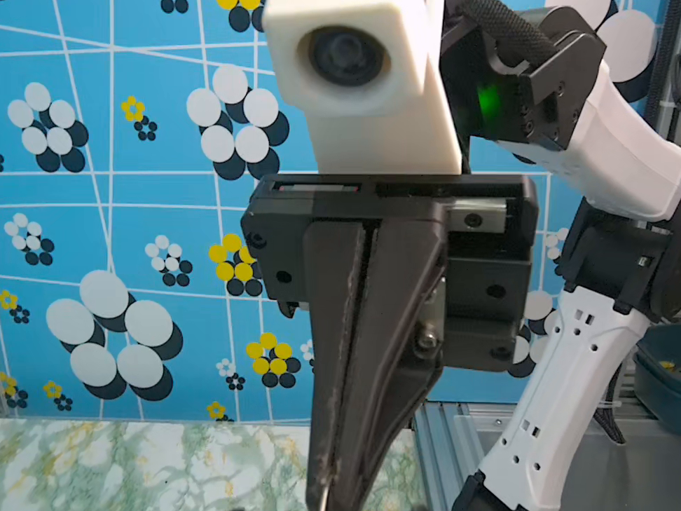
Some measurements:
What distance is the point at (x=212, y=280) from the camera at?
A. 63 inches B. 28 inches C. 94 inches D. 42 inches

B

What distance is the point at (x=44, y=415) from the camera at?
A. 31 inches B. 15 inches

A

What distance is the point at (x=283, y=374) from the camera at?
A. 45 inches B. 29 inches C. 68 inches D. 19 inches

B

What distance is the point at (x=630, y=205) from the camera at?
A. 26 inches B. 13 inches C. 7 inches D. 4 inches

B

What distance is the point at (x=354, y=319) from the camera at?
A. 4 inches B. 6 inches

B

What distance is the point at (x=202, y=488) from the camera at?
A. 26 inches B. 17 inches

A

